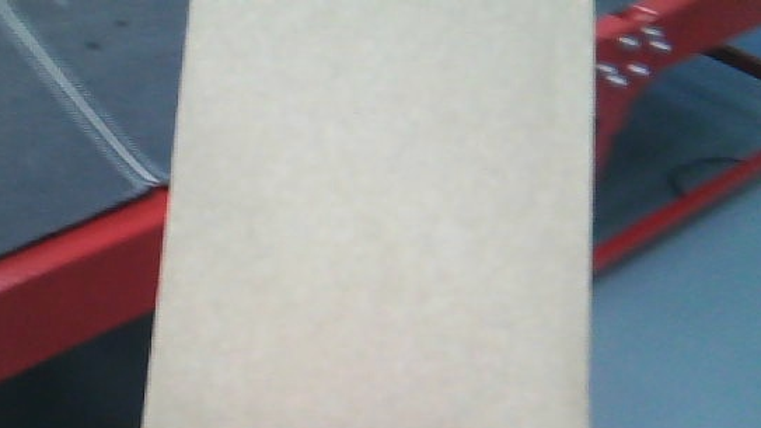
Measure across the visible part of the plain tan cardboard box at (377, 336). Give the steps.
Real size ≈ 5.2 cm
Endpoints: (154, 333), (589, 340)
Apparent size = √((589 - 154)² + (340 - 333)²) = 435 px
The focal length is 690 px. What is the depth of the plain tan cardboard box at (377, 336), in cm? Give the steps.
Distance = focal length × real size / apparent size = 690 × 5.2 / 435 = 8.2 cm
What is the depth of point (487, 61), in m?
0.09
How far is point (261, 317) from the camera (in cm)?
8.3
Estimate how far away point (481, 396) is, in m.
0.08
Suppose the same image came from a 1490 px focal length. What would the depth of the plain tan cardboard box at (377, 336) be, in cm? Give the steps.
Distance = focal length × real size / apparent size = 1490 × 5.2 / 435 = 17.8 cm
